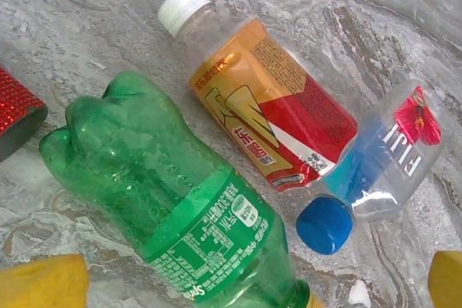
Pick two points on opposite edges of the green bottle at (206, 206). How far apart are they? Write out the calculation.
Real span ≈ 5.5 cm
Edges: (152, 266), (237, 173)
Span in pixels = √((237 − 152)² + (266 − 173)²) = 126 px
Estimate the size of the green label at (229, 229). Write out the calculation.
Real span ≈ 5.5 cm
Edges: (176, 289), (259, 197)
Span in pixels = √((259 − 176)² + (289 − 197)²) = 124 px
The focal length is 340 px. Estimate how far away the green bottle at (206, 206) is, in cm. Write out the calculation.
Distance from the camera = focal length × real span / span in pixels = 340 × 5.5 / 126 = 14.8 cm
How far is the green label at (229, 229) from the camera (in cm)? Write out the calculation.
Distance from the camera = focal length × real span / span in pixels = 340 × 5.5 / 124 = 15.1 cm
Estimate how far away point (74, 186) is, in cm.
14.2
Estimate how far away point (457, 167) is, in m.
0.340
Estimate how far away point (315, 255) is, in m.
0.234
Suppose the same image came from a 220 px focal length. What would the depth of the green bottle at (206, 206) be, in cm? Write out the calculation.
Distance from the camera = focal length × real span / span in pixels = 220 × 5.5 / 126 = 9.6 cm
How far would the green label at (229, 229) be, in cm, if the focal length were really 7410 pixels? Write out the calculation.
Distance from the camera = focal length × real span / span in pixels = 7410 × 5.5 / 124 = 328.7 cm
